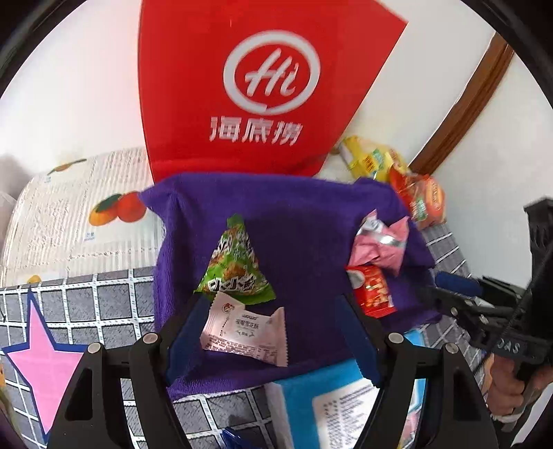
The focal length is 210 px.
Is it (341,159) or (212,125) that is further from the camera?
(341,159)

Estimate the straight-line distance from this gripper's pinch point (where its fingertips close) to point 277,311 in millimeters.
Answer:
54

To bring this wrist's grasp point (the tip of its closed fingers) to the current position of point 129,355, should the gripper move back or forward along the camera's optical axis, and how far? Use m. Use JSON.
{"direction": "back", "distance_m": 0.075}

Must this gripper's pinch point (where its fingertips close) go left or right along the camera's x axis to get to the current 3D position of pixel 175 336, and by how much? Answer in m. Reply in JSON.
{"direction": "left", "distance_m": 0.038}

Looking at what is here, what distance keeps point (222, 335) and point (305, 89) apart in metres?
0.230

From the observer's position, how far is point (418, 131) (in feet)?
1.376

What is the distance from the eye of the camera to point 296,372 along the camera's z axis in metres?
0.141

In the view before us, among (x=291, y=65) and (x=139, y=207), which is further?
(x=139, y=207)

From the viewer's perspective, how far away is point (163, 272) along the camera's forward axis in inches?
6.22

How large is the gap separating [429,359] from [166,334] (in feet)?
0.351

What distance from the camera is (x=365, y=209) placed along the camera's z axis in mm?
301

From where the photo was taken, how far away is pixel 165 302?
5.70 inches

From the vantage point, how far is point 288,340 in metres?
0.182

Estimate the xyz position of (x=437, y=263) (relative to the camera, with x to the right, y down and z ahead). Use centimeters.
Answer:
(31.6, 4.4, 31.5)

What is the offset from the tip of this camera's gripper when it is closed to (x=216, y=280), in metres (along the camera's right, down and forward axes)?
(-0.046, -0.002, 0.038)

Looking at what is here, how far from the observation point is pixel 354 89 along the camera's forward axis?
167 mm

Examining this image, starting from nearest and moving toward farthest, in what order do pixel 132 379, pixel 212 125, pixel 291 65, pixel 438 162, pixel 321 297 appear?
1. pixel 132 379
2. pixel 291 65
3. pixel 212 125
4. pixel 321 297
5. pixel 438 162

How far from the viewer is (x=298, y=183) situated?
25.5 cm

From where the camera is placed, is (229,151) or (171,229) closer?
(171,229)

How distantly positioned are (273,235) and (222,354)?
5.48 inches

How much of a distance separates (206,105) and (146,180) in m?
0.142

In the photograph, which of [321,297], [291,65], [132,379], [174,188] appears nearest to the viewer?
[132,379]

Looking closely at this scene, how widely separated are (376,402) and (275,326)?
126mm

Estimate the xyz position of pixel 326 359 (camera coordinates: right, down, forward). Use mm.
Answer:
(45, 101, 155)

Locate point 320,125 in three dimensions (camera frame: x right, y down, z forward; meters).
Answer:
(0.052, -0.126, 0.206)

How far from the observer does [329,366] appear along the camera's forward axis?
0.451 feet

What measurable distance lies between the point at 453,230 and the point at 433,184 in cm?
28.5
